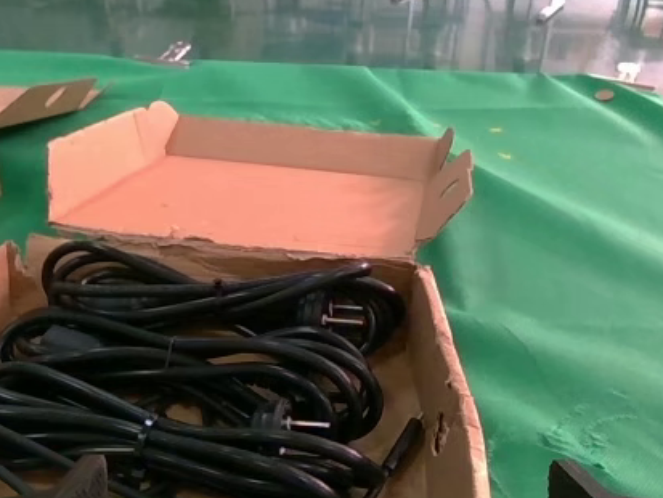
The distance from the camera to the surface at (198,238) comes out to 370 mm.
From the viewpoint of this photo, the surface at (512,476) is 287 mm away.
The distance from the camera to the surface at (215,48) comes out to 2931 mm.
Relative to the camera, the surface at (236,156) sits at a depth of 525 mm.
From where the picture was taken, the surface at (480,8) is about 3355 mm away.
